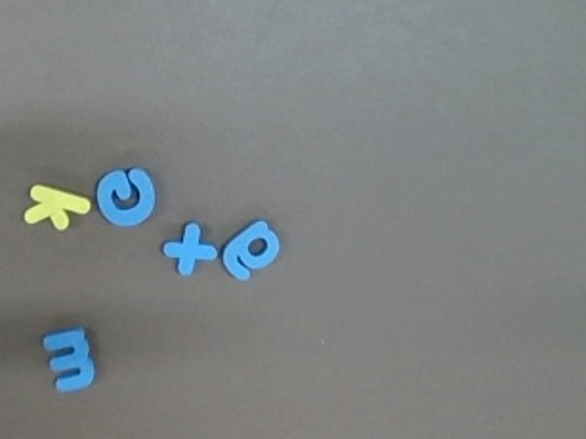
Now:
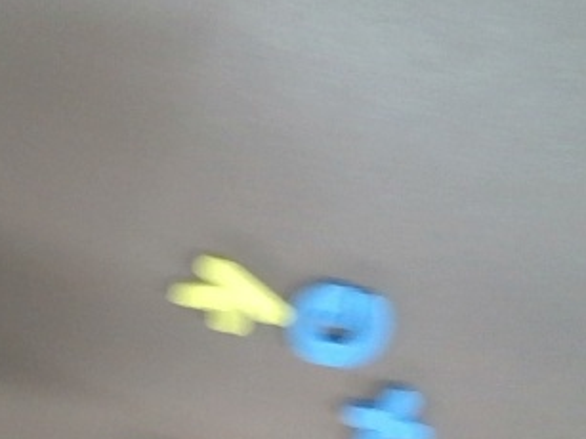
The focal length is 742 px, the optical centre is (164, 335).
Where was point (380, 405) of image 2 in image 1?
[184, 239]
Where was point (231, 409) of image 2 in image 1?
[95, 278]
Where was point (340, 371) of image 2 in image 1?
[145, 224]
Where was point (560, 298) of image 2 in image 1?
[255, 123]
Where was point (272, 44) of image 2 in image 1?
[8, 50]
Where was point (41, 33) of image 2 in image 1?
out of view
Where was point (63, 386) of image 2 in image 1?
out of view
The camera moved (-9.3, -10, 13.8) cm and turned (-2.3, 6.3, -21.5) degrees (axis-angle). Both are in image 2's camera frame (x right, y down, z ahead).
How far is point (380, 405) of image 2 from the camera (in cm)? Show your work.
In image 1: (184, 239)
Lens distortion: small
With the camera's turn undone = (184, 239) rotated by (2.3, -6.3, 21.5) degrees = (144, 208)
Shift in x = 144 - 380 = -236 px
Pixels from centre = 144 - 164 = -20 px
Depth = (focal length * move right - pixels from centre * move ahead) / shift = (742 * (-9.3) - (-20) * 13.8) / (-236) = (-6900.6 - (-276)) / (-236) = -6624.6 / (-236) = 28.1 cm
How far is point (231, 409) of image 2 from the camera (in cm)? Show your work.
In image 1: (95, 278)
Lens distortion: small
With the camera's turn undone = (95, 278) rotated by (2.3, -6.3, 21.5) degrees = (45, 210)
Shift in y = 210 - 409 = -199 px
Pixels from centre = 210 - 335 = -125 px
Depth = (focal length * move down - pixels from centre * move ahead) / shift = (742 * (-10) - (-125) * 13.8) / (-199) = (-7420 - (-1725)) / (-199) = -5695 / (-199) = 28.6 cm
